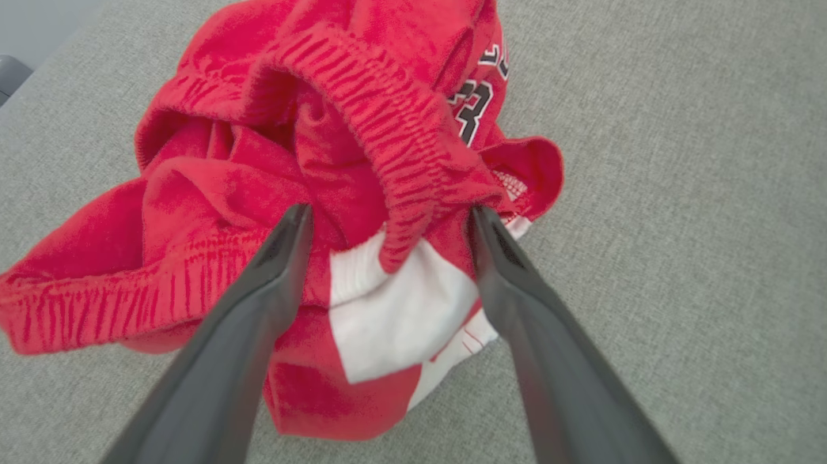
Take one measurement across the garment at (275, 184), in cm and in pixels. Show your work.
Real span ≈ 14.4 cm
Endpoints: (160, 90), (477, 349)
Span in the image = sqrt((477 - 160)^2 + (349 - 90)^2) = 409 px
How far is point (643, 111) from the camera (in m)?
0.177
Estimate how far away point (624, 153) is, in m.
0.170
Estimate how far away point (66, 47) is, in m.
0.253
